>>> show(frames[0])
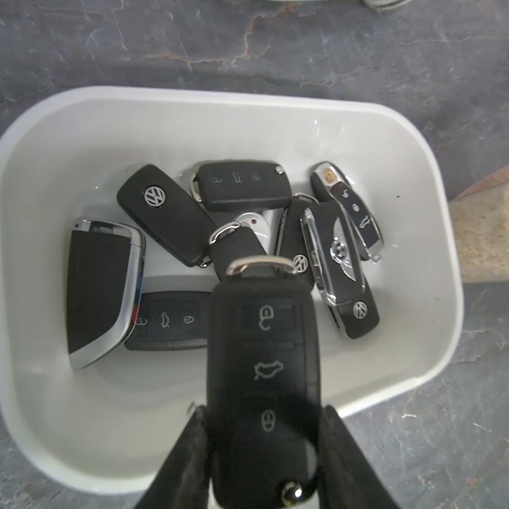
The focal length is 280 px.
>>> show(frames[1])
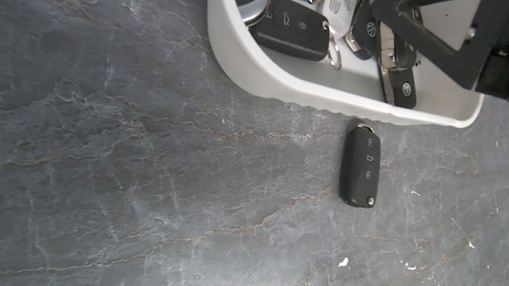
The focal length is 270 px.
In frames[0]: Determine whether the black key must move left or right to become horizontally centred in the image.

Right

